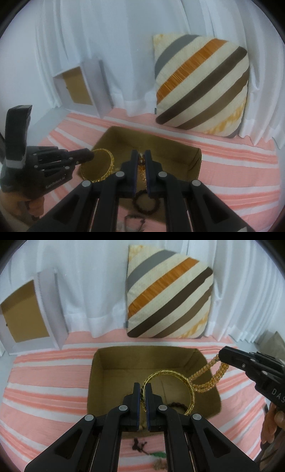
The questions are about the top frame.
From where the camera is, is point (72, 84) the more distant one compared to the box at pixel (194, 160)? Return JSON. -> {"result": true}
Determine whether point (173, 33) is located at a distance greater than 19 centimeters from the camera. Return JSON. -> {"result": true}
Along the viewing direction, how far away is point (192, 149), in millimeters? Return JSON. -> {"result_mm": 262}
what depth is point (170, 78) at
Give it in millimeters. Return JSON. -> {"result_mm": 354}
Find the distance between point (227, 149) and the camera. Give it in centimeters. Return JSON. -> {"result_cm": 32.1}
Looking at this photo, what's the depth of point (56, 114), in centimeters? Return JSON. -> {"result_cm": 73.2}
